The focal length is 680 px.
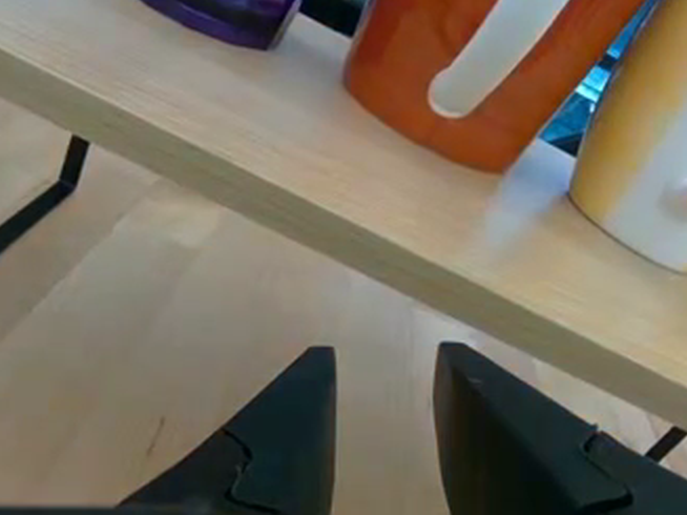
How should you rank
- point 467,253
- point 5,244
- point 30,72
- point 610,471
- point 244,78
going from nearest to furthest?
point 610,471 < point 30,72 < point 467,253 < point 244,78 < point 5,244

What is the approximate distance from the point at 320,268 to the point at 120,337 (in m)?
0.158

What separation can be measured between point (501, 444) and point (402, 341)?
33.8 cm

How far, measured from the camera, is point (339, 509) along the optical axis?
0.283m

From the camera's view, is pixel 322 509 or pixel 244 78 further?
pixel 244 78

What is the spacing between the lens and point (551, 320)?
16.6 cm

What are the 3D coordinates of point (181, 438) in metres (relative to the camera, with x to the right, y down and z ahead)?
(-0.066, 0.074, 0.274)

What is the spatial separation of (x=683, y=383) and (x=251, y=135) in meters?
0.126

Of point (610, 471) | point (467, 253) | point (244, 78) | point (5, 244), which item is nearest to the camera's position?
point (610, 471)

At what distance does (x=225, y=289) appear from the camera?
371 mm

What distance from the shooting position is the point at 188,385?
299 mm

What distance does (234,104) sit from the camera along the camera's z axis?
18.7cm

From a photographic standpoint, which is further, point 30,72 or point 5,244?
point 5,244

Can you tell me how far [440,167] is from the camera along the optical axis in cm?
22.4

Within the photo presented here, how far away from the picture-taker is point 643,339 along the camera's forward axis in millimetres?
183

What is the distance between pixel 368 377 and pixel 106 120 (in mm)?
244

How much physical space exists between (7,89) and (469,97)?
12.8 centimetres

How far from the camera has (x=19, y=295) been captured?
0.967 feet

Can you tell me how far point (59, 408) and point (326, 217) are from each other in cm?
15.9

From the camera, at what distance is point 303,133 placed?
0.192 metres

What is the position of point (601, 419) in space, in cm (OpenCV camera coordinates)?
(17.0, 10.6, 45.1)

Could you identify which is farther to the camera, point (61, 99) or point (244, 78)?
point (244, 78)

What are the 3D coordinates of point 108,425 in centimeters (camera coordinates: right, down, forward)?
(-9.2, 6.5, 26.2)
